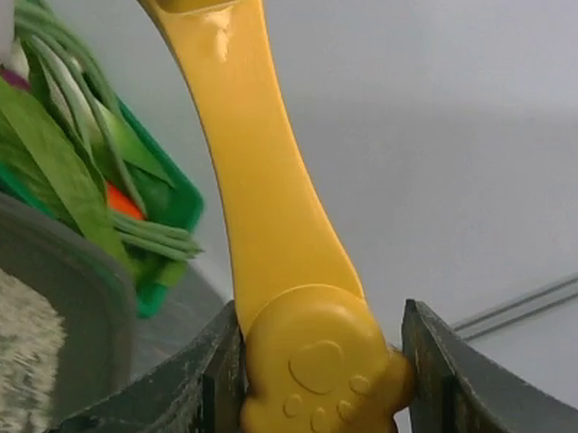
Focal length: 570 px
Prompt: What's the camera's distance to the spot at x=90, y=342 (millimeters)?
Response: About 522 millimeters.

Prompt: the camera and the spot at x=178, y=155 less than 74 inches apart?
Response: Yes.

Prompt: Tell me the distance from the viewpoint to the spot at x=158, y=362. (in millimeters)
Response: About 663 millimeters.

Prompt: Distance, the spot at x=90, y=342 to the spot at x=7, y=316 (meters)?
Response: About 0.075 meters.

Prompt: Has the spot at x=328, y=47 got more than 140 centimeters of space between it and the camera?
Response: No.

